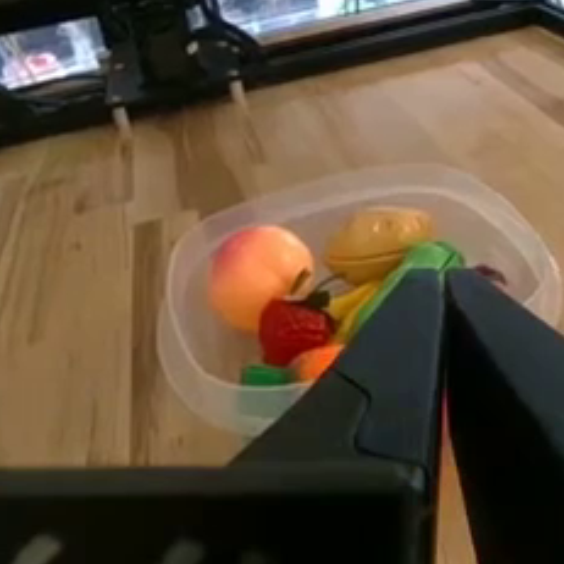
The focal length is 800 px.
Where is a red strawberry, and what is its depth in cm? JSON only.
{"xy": [296, 325], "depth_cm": 35.7}
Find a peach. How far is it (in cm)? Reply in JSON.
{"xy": [264, 260], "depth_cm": 38.6}
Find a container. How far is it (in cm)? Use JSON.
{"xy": [203, 350], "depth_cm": 37.2}
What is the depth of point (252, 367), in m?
0.351
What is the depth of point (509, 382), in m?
0.073
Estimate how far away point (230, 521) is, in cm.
3.5
